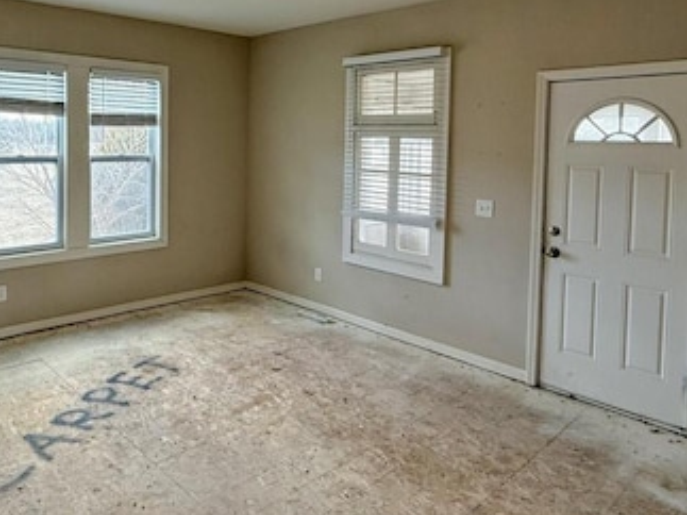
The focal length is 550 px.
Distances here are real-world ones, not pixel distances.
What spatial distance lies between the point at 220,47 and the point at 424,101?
2.25 m

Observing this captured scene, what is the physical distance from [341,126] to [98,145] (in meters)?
2.16

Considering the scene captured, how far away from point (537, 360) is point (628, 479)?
3.41 ft

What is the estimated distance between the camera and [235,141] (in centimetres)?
555

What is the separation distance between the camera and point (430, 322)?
4.57 m

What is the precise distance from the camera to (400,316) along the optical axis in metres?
4.74

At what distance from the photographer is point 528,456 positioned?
3224 millimetres

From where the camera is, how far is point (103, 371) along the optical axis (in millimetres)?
3716

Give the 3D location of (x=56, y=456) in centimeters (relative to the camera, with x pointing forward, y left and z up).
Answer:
(278, 145, -98)

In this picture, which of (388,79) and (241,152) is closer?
(388,79)

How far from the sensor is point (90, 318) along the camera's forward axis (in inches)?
183

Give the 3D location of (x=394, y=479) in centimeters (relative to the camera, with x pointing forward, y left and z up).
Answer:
(289, -21, -101)

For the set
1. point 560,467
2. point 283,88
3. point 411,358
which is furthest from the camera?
point 283,88

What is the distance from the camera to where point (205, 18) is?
14.9 ft

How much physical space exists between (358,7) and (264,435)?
10.7 ft

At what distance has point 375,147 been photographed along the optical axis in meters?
4.65

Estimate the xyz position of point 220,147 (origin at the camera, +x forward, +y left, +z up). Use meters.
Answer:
(5.43, 1.29, 1.14)

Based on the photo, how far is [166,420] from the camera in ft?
10.5

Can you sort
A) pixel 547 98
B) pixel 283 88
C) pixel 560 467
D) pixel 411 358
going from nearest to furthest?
pixel 560 467 < pixel 547 98 < pixel 411 358 < pixel 283 88

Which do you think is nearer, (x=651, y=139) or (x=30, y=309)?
(x=651, y=139)

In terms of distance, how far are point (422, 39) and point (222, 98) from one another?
2158 millimetres

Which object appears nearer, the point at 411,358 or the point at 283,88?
the point at 411,358

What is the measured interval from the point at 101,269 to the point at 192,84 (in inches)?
76.7
